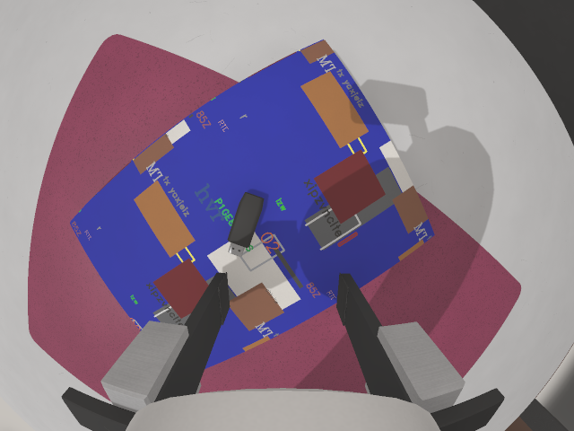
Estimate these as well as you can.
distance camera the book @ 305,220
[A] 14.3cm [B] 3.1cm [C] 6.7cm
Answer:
A
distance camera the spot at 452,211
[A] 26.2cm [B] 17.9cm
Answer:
B
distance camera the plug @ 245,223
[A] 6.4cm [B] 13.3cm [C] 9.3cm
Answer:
B
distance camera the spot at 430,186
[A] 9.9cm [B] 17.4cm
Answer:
B
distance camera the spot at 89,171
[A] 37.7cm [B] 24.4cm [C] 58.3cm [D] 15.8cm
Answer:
D
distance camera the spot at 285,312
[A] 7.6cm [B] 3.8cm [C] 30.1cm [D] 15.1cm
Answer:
D
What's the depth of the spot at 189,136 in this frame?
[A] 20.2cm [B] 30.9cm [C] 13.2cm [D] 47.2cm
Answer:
C
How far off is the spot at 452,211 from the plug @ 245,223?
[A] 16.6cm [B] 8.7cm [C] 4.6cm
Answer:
A
